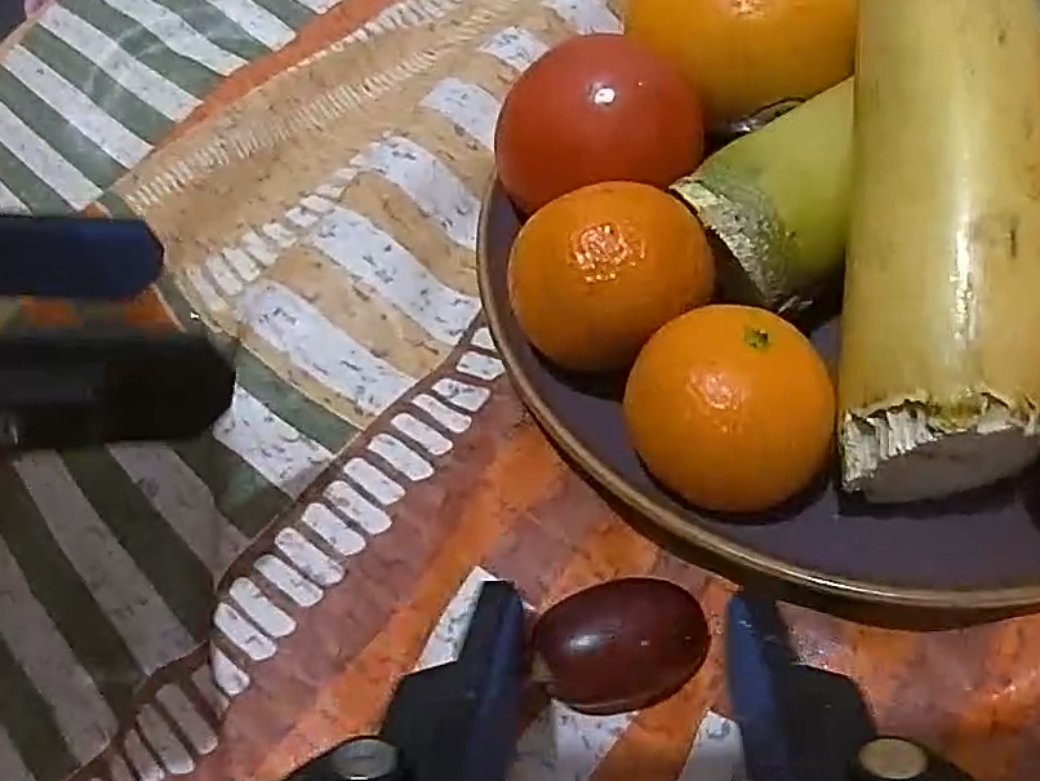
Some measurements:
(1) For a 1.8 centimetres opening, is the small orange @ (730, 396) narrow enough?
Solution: no
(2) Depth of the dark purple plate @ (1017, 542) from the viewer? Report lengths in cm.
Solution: 11.8 centimetres
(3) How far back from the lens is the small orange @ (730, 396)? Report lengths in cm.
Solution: 11.9 centimetres
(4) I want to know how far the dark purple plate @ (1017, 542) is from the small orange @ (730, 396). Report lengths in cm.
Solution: 5.4 centimetres
